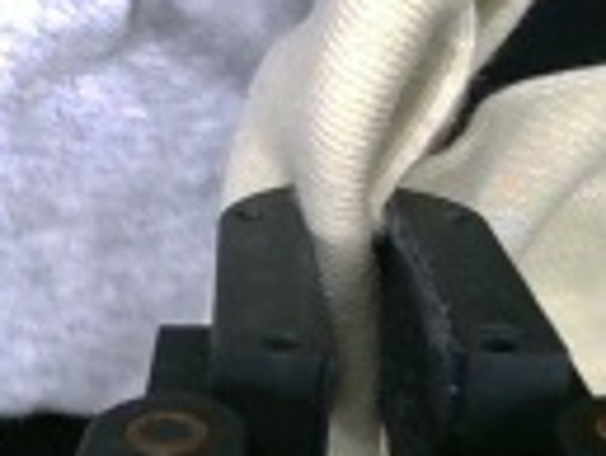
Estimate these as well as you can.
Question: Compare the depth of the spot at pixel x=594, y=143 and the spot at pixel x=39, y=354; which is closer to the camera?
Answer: spot at pixel x=594, y=143

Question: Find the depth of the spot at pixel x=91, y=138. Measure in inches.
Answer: 5.6

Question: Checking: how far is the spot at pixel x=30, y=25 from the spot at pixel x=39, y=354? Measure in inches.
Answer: 1.9

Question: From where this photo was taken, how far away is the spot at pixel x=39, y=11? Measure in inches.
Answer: 5.3

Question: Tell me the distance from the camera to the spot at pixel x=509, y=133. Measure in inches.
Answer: 5.0

